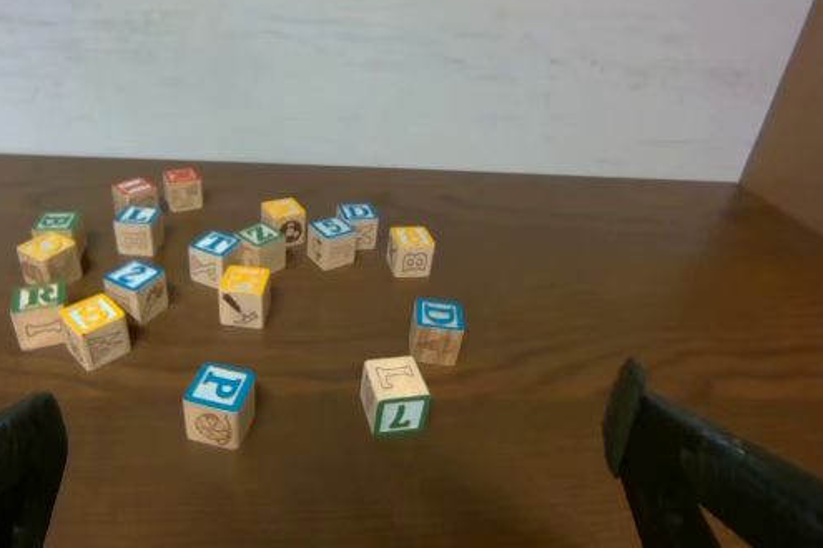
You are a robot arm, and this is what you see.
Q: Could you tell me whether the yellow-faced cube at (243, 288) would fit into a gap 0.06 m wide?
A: yep
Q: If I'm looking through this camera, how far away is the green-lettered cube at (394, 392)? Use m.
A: 0.287 m
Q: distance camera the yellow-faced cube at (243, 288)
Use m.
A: 0.358 m
